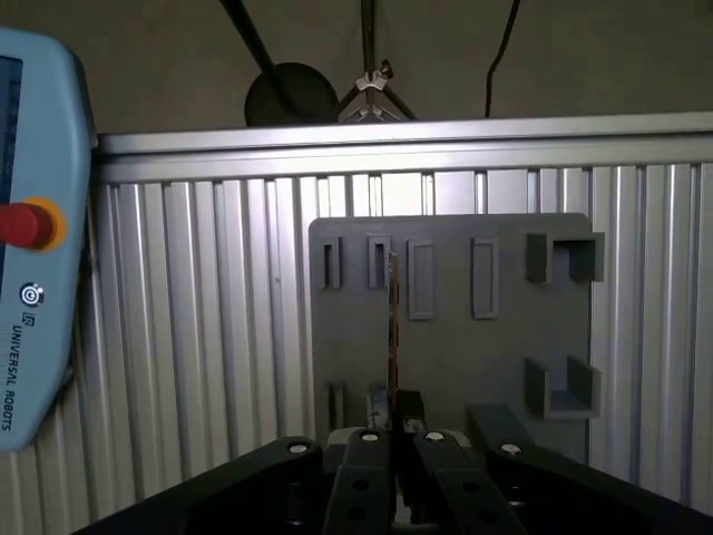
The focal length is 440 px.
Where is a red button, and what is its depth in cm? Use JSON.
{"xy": [25, 223], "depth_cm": 27.8}
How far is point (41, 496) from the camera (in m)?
0.36
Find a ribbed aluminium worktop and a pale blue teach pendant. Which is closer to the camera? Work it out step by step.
Ribbed aluminium worktop: at (202, 334), depth: about 34.3 cm
Pale blue teach pendant: at (38, 279), depth: about 30.2 cm
Depths: 30.2 < 34.3
Closer: pale blue teach pendant
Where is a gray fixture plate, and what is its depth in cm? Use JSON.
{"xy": [445, 356], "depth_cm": 33.1}
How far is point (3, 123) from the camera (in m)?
0.29
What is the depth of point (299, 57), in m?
1.17
